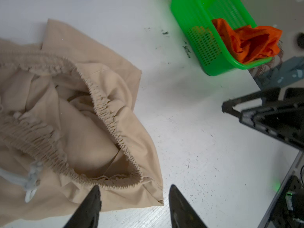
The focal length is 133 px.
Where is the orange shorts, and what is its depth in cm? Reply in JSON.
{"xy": [252, 42], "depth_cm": 36.6}
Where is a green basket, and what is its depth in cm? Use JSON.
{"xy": [203, 47], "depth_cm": 41.9}
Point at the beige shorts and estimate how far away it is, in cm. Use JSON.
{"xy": [89, 133], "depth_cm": 22.1}
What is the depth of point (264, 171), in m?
0.398
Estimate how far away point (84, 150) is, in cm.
21.6
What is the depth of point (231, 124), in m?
0.412
